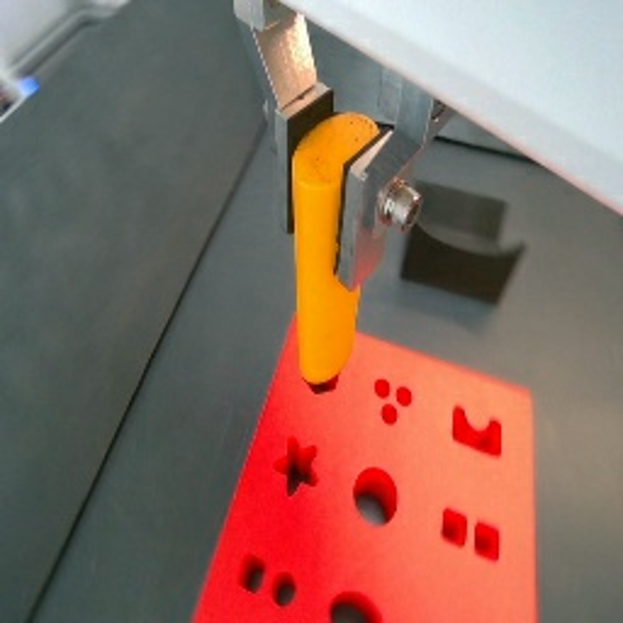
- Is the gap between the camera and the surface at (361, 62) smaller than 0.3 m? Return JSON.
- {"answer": false}
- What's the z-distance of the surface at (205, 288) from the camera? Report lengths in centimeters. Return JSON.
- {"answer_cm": 46.5}
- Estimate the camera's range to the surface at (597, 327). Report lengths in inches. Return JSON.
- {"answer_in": 17.1}
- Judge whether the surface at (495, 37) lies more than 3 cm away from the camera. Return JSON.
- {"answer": true}
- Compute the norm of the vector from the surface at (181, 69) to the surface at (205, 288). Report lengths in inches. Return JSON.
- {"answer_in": 8.6}
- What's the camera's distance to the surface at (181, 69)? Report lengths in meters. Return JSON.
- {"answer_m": 0.489}
